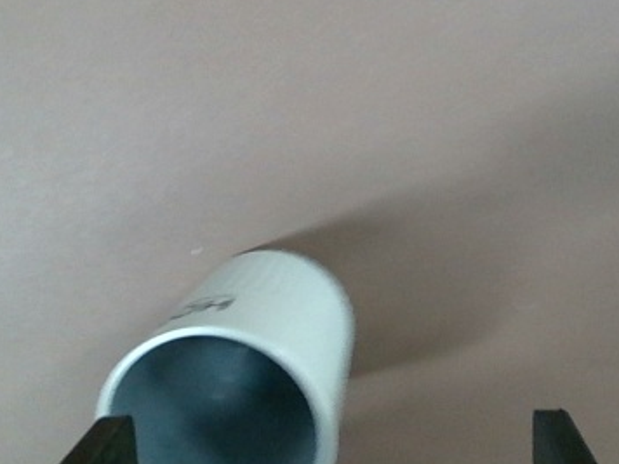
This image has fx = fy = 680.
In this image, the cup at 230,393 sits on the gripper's left.
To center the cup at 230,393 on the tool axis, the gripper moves 5.2 cm to the left and 4.4 cm down.
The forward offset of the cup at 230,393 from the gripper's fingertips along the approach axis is 11.3 cm.
